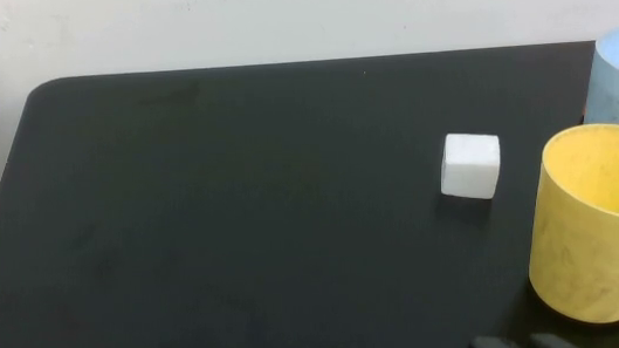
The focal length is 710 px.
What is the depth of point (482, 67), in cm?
62.3
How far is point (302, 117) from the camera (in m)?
0.57
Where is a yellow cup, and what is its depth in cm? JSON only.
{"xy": [579, 224], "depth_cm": 35.3}
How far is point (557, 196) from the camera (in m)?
0.36
